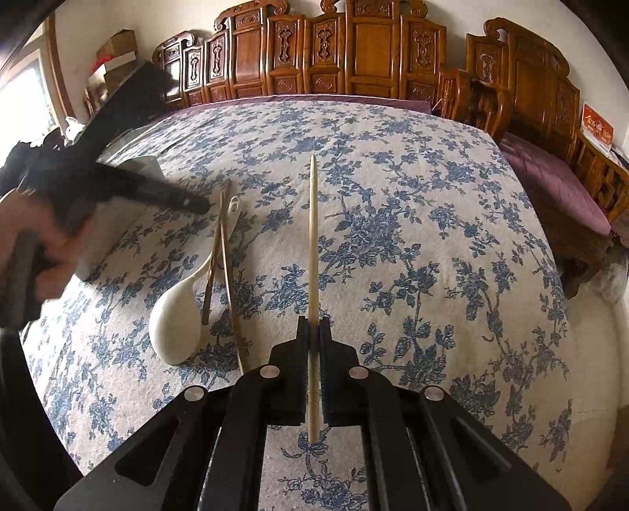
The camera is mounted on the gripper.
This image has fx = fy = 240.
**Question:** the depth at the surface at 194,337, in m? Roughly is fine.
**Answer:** 0.15 metres or so.

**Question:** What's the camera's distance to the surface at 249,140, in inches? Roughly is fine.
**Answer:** I'd say 15 inches.

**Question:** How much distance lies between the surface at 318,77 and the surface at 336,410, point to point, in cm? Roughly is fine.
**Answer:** roughly 135 centimetres

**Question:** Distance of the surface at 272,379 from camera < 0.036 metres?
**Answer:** no

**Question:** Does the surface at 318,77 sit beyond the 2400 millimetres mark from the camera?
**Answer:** no

